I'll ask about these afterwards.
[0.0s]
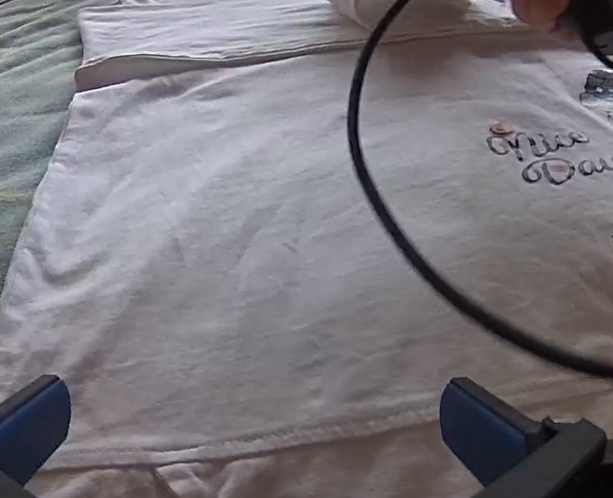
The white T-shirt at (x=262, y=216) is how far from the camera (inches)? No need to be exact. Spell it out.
Ten inches
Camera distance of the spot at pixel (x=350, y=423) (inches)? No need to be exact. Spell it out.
Seven inches
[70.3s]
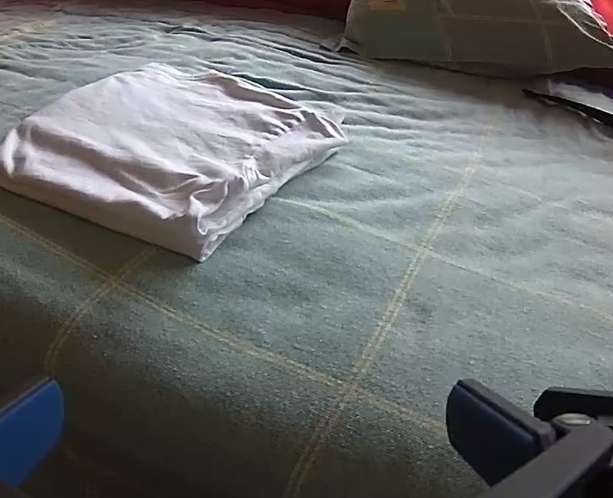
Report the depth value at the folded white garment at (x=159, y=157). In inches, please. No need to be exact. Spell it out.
Eighteen inches
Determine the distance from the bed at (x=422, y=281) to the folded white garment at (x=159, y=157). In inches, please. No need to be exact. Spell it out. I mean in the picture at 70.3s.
Nine inches
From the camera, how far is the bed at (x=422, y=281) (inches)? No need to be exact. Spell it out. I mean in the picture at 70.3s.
Sixteen inches
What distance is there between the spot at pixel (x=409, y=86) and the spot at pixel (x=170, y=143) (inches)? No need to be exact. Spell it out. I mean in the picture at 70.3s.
Fifteen inches
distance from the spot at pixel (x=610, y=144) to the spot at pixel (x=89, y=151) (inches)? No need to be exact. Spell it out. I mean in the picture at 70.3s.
Twenty-four inches
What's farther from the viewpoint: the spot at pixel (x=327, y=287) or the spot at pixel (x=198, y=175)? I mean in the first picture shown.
The spot at pixel (x=198, y=175)
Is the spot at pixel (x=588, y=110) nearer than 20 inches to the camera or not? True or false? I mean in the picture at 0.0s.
True
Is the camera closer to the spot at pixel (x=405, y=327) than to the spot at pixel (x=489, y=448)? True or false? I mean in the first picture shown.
False
